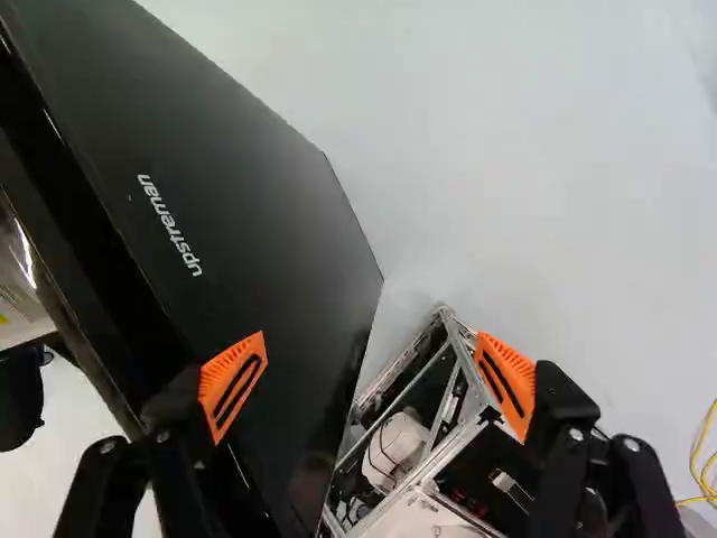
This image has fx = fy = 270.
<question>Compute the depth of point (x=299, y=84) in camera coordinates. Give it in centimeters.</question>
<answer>83.3 centimeters</answer>
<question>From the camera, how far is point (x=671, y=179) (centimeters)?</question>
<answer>77.3 centimeters</answer>
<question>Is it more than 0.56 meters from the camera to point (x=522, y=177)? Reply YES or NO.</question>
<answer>YES</answer>
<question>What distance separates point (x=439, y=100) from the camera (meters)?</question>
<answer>0.798 meters</answer>
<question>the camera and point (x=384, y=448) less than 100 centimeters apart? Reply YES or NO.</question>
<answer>YES</answer>
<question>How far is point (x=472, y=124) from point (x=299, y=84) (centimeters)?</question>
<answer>54.8 centimeters</answer>
